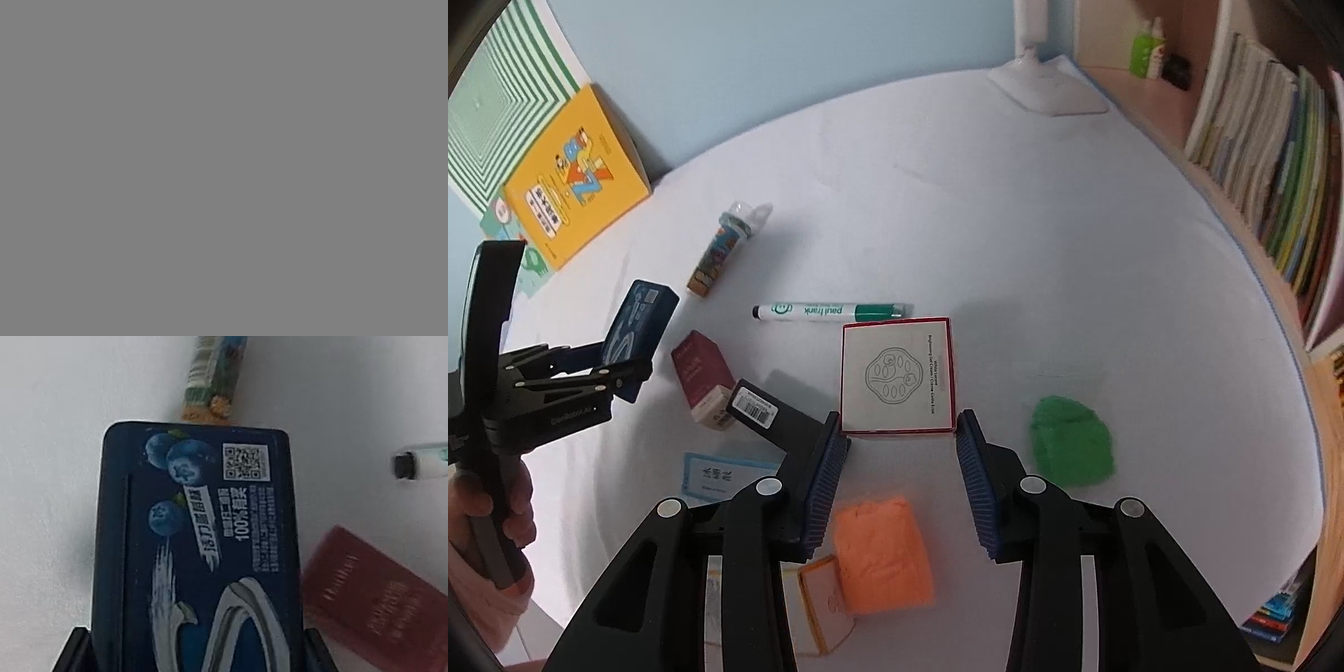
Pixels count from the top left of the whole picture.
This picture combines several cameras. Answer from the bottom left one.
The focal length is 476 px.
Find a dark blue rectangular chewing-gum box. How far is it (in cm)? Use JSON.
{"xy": [197, 603], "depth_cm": 10.6}
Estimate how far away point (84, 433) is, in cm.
18.6
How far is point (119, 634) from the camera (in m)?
0.10
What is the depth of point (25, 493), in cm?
18.0
